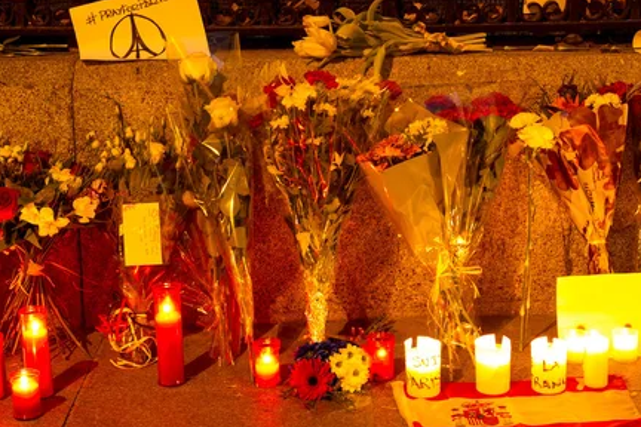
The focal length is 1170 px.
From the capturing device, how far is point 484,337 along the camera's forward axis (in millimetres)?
3724

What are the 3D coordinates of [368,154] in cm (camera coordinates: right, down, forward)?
(15, -19, 373)

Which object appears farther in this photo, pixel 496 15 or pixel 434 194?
pixel 496 15

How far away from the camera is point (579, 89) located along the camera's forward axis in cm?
420

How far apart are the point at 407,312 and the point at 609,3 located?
1.48 m

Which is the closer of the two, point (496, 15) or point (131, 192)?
point (131, 192)

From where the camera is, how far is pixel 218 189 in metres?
3.86

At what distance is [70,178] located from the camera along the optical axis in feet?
12.6

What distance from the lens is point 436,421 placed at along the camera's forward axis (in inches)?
140

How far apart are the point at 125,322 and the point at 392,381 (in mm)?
948

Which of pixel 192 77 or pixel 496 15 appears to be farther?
pixel 496 15

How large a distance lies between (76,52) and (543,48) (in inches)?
71.6

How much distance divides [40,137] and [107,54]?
1.31 feet

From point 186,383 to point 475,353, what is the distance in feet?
3.19

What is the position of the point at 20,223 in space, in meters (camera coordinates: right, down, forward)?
(-1.00, 0.03, 3.85)

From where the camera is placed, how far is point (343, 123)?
3787mm

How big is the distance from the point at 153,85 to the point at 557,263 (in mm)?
1659

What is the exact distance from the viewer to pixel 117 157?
12.9ft

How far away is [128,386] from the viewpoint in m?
3.92

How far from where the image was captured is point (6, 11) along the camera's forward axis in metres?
4.71

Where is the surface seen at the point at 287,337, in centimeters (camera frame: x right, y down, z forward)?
(-12, 46, 434)
